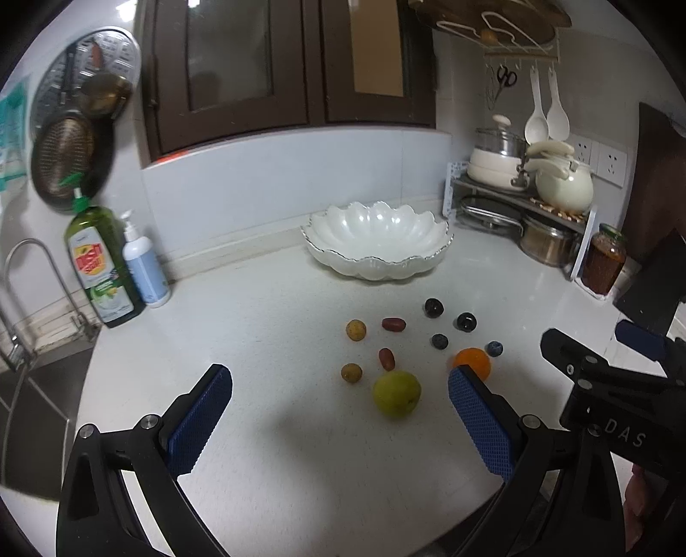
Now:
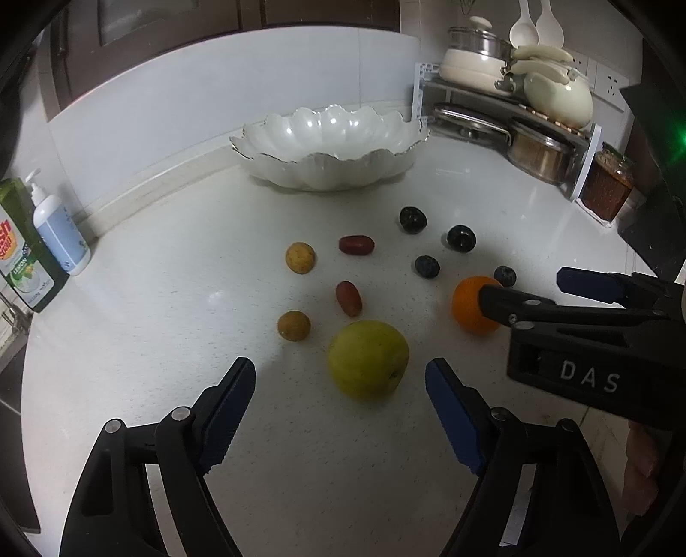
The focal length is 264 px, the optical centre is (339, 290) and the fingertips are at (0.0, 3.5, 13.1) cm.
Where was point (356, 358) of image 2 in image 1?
[389, 388]
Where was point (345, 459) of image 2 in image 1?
[377, 452]
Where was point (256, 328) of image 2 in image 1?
[324, 372]
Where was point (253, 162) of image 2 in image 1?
[323, 254]
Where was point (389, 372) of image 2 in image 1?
[408, 399]
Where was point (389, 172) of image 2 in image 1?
[421, 269]
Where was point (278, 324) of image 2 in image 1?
[341, 371]
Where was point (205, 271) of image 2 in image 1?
[281, 329]
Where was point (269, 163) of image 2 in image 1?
[335, 257]
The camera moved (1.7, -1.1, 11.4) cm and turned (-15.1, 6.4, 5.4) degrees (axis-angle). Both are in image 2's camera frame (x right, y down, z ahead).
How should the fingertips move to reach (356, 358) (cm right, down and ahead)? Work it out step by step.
In image 1: (389, 388)
Lens distortion: too large to triangulate
Depth by eye ≈ 13.5 cm
Right of the camera = (x - centre x) · depth / focal length = (356 - 339) · 13.5 / 264 = 0.9 cm
Down from the camera = (y - centre y) · depth / focal length = (358 - 290) · 13.5 / 264 = 3.5 cm
From the fingertips = (right, down, depth) - fingertips = (0.9, 3.5, 13.5) - (0.0, 3.5, 13.1) = (0.9, 0.0, 0.4) cm
Between the fingers? yes
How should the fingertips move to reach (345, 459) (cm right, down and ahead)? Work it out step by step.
In image 1: (377, 452)
Lens distortion: too large to triangulate
Depth by eye ≈ 13.4 cm
Right of the camera ≈ 0.3 cm
Down from the camera ≈ 10.1 cm
From the fingertips = (right, down, depth) - fingertips = (0.3, 10.1, 13.4) - (0.0, 3.5, 13.1) = (0.3, 6.6, 0.3) cm
Between the fingers? no
